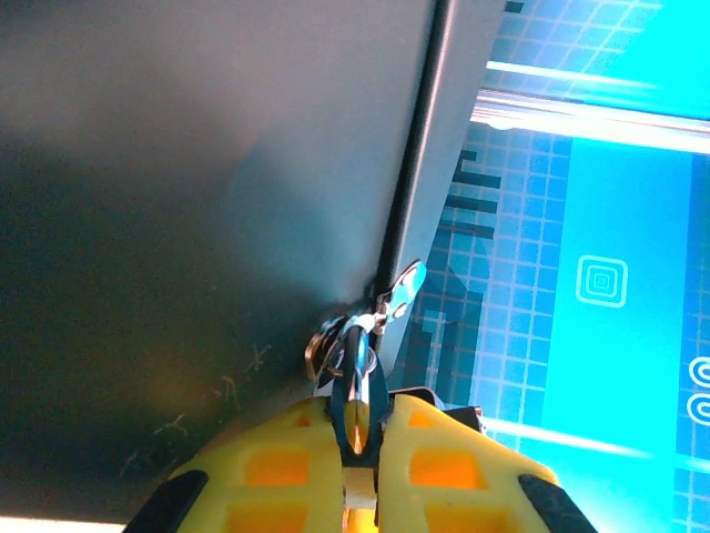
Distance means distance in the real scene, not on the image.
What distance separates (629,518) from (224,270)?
77.1cm

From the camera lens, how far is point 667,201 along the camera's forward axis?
68.3 centimetres

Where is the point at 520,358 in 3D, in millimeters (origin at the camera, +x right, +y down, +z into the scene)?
(253, 140, 657)

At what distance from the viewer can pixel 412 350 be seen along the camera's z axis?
66.7 centimetres

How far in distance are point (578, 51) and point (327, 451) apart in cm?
67.9

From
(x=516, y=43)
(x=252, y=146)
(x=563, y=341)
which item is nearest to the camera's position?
(x=252, y=146)

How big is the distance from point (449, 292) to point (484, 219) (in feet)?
0.435

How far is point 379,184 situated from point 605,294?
0.686m

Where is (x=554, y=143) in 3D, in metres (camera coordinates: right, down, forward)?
(0.330, -0.202, 0.711)

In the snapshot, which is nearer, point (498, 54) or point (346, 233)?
point (346, 233)

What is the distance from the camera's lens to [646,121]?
68.4 centimetres

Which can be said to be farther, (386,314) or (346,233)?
(386,314)

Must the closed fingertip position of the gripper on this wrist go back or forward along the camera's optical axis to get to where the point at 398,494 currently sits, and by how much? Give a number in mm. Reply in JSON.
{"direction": "back", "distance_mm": 36}

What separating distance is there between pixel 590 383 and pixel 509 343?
13.2 cm

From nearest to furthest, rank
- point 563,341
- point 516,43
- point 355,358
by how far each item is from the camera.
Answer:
point 355,358 → point 516,43 → point 563,341

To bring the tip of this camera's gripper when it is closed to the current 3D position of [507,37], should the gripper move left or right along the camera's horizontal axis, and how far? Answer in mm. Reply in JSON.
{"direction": "right", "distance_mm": 205}

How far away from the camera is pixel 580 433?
2.074ft

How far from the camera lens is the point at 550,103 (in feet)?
2.272

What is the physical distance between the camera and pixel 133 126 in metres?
0.039

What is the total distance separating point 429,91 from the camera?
0.098 m

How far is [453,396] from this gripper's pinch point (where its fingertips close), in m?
0.601

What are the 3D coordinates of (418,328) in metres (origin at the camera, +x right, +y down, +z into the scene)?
(0.099, 0.097, 0.673)

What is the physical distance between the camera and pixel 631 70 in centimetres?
59.7

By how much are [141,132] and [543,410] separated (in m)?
0.710

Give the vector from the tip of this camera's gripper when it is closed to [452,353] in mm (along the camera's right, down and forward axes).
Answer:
(148, 100, 570)

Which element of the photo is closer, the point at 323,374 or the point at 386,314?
the point at 323,374

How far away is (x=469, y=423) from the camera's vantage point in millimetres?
206
